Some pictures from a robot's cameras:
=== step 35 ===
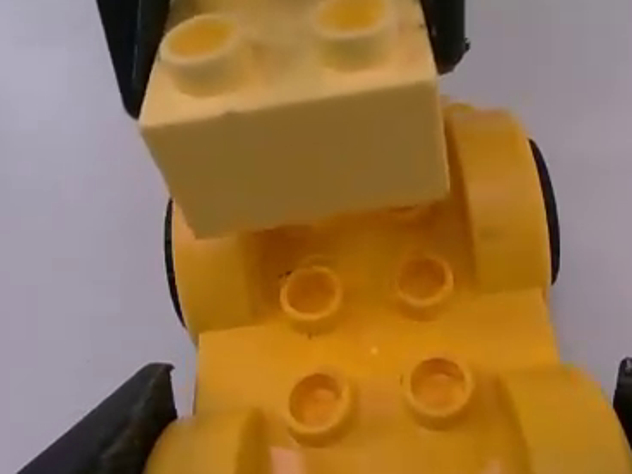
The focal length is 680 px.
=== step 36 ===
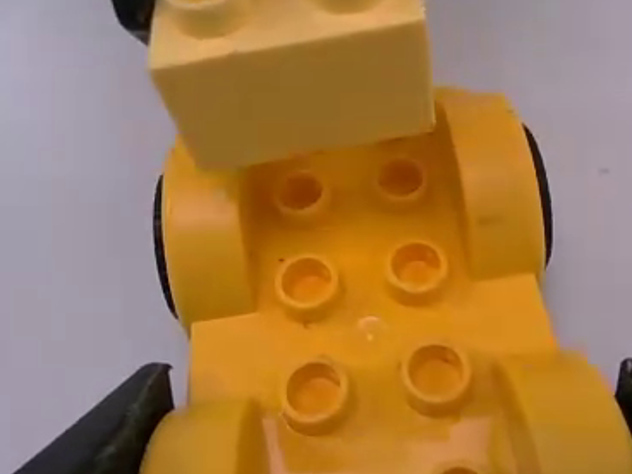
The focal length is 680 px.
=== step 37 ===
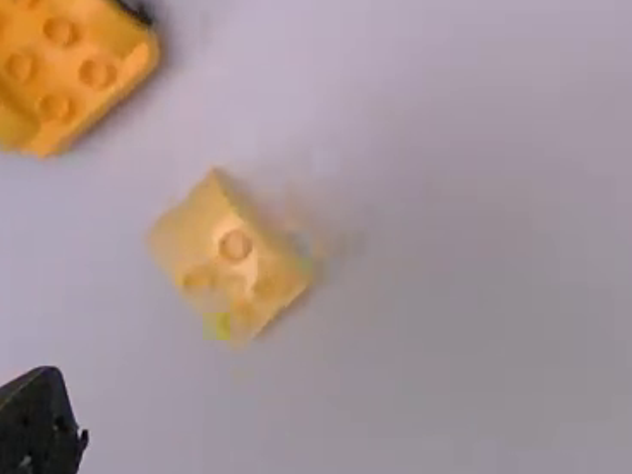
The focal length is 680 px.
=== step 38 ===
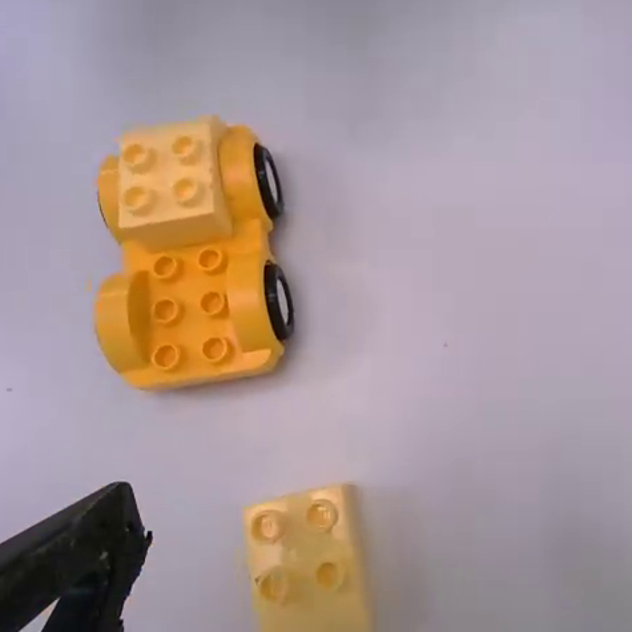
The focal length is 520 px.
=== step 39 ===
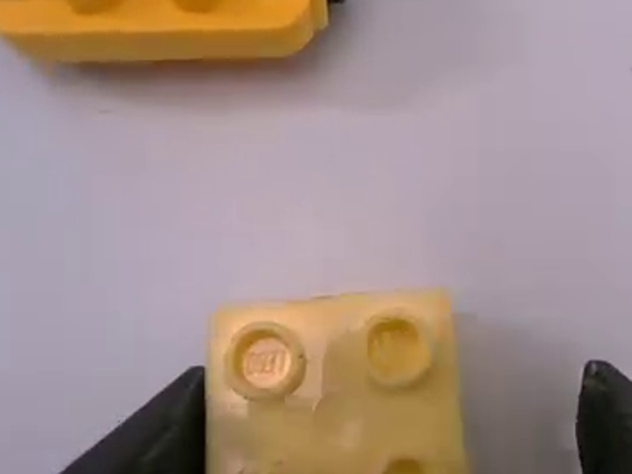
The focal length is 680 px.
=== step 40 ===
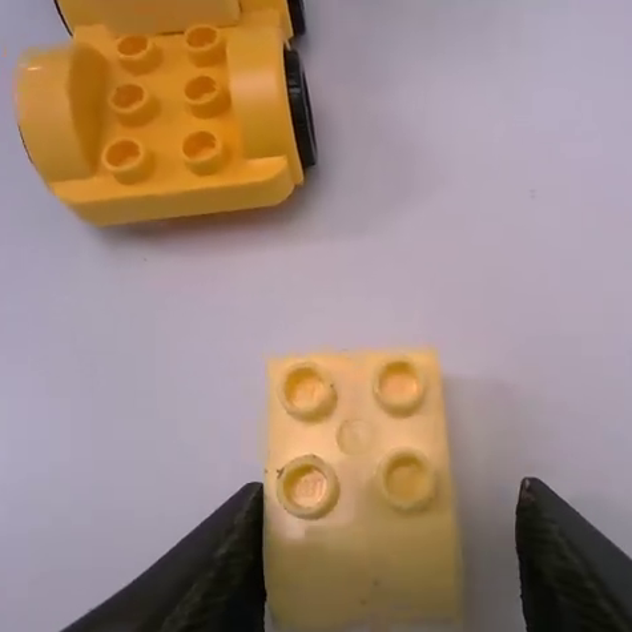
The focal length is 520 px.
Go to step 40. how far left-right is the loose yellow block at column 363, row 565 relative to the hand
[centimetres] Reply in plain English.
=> For the loose yellow block at column 363, row 565: 0.5 centimetres left.
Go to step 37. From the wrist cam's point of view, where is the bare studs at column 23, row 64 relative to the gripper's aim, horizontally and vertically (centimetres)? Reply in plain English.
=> Adjust 11.0 centimetres left and 1.2 centimetres up.
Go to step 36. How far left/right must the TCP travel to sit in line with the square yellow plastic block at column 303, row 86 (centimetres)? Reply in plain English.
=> 1.2 centimetres left, roughly.
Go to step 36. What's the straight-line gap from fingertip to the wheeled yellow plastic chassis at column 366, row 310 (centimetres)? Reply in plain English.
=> approx 1.4 centimetres
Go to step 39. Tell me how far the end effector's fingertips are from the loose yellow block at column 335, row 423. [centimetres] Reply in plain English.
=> About 1.5 centimetres from the loose yellow block at column 335, row 423.
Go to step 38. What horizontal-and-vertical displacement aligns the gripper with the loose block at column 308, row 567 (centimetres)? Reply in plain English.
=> Move 2.5 centimetres left and 5.6 centimetres down to align with the loose block at column 308, row 567.
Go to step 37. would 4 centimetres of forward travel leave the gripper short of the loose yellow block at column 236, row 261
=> Yes
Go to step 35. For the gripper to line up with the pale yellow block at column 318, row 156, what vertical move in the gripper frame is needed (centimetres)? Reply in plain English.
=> Approximately 3.8 centimetres up.
